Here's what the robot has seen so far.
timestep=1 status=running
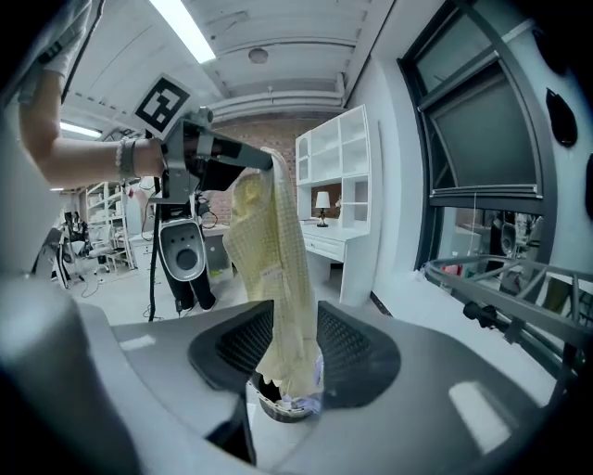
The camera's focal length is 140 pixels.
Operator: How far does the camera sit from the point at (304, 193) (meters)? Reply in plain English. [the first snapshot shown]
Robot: By my estimate, the point at (304, 193) is 1.88 m from the camera.
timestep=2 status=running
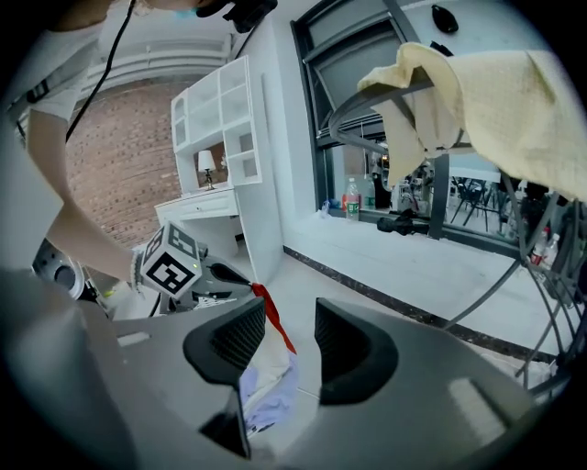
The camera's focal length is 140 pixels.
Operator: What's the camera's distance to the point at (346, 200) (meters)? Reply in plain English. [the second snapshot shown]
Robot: The point at (346, 200) lies at roughly 1.04 m from the camera.
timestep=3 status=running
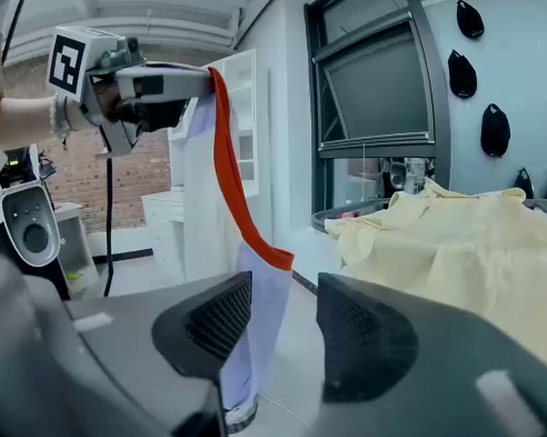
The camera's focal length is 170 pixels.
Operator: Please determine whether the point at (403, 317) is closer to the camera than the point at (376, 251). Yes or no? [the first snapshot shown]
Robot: yes
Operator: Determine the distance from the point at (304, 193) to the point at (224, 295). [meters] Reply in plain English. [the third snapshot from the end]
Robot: Measured point to point, the point at (304, 193) and the point at (224, 295) are 1.63 m apart.
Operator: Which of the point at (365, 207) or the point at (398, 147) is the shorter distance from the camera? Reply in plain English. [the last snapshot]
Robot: Checking the point at (365, 207) against the point at (398, 147), the one with less depth is the point at (365, 207).
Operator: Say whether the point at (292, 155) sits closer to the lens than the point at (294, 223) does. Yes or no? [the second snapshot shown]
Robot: yes
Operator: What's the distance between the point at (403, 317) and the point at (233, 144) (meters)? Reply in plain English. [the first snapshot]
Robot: The Euclidean distance from the point at (403, 317) to the point at (233, 144) measures 1.35 m.
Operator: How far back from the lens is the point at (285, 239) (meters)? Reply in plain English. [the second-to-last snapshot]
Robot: The distance from the camera to the point at (285, 239) comes out to 1.38 m.
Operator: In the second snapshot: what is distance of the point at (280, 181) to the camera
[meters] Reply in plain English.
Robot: The distance between the lens and the point at (280, 181) is 1.17 m.
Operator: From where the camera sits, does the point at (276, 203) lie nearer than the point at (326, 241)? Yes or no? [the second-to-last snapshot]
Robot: no
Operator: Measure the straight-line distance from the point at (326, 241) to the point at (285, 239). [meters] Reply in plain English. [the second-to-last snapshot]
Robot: Measured point to point, the point at (326, 241) and the point at (285, 239) are 0.52 m apart.
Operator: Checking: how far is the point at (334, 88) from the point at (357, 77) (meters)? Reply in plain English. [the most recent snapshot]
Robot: As the crow flies, the point at (334, 88) to the point at (357, 77) is 0.24 m.
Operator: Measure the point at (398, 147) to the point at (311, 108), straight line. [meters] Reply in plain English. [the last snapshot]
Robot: The distance from the point at (398, 147) to the point at (311, 108) is 0.77 m.
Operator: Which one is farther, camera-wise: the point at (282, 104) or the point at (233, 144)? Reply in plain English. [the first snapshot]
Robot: Between the point at (282, 104) and the point at (233, 144), the one lying at greater depth is the point at (282, 104).
